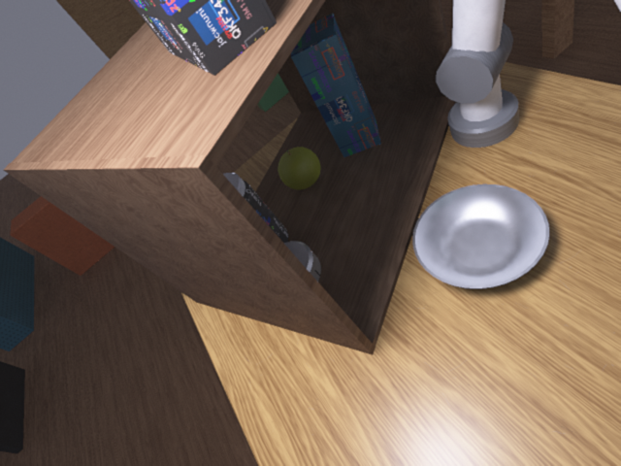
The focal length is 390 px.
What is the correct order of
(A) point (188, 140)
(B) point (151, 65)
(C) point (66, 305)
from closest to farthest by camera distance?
(A) point (188, 140)
(B) point (151, 65)
(C) point (66, 305)

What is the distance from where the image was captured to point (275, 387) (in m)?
0.48

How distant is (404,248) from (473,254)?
8.4 cm

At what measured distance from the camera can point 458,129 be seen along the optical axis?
0.55 metres

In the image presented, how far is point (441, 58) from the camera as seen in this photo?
584mm

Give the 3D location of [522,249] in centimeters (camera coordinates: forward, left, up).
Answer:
(43.1, -23.7, -1.9)

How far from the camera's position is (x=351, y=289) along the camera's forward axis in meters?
0.50

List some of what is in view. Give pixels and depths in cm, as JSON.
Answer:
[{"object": "box", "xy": [336, 86], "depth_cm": 55.7}, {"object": "bowl", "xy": [480, 236], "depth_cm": 46.8}]

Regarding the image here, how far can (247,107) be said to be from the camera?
0.25m

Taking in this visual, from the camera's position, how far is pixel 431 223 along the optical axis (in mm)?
492

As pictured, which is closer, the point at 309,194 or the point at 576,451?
the point at 576,451

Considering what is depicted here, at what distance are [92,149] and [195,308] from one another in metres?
0.36

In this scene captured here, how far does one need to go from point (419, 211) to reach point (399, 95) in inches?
9.88

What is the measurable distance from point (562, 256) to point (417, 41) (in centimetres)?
36.7

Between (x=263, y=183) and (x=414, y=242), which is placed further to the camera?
(x=263, y=183)

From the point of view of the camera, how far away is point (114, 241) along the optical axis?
0.48m

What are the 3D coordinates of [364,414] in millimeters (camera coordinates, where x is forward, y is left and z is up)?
(413, -58, -194)

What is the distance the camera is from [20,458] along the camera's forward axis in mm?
1639
